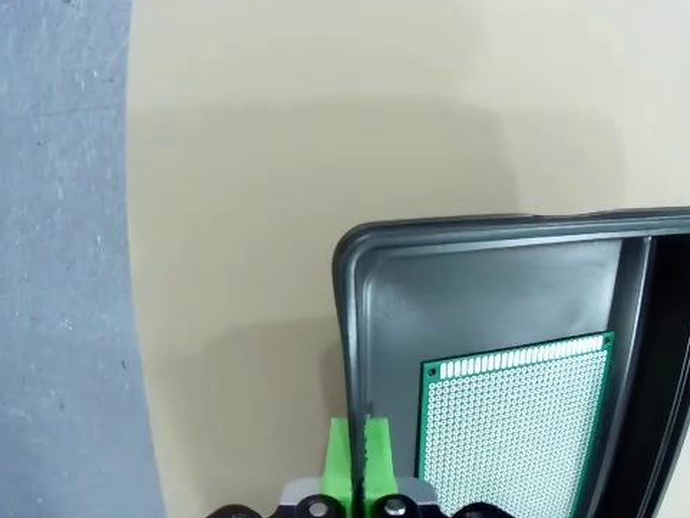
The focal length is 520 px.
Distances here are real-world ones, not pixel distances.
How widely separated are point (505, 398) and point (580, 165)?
0.364 feet

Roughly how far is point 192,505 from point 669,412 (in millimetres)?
188

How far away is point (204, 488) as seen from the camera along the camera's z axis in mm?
189

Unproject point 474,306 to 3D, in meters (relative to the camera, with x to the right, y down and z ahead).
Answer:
(0.039, 0.014, 0.151)

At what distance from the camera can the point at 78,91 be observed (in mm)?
928

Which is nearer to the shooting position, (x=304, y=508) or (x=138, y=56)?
(x=304, y=508)

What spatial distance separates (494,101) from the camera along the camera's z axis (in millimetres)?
194

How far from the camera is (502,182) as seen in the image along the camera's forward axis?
0.200 metres

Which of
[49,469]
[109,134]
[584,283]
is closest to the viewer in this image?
[584,283]

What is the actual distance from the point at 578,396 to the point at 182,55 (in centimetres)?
18.5

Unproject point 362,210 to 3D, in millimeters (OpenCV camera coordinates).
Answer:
(6, -18, 188)

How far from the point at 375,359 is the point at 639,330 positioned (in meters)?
0.098

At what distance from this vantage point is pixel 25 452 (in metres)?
1.004

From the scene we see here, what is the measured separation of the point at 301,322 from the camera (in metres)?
0.189

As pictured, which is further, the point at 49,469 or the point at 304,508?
the point at 49,469

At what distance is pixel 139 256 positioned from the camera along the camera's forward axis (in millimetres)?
171

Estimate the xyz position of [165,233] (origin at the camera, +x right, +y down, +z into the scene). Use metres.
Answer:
(-0.062, -0.009, 0.172)

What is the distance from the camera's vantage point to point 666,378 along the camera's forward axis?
0.154 m

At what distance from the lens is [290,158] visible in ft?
0.587

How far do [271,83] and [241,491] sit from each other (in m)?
0.158

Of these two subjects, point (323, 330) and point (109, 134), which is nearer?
point (323, 330)

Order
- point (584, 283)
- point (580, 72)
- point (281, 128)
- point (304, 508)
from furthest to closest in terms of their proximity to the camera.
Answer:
point (580, 72) → point (281, 128) → point (584, 283) → point (304, 508)

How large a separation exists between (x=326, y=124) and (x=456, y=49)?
61 mm
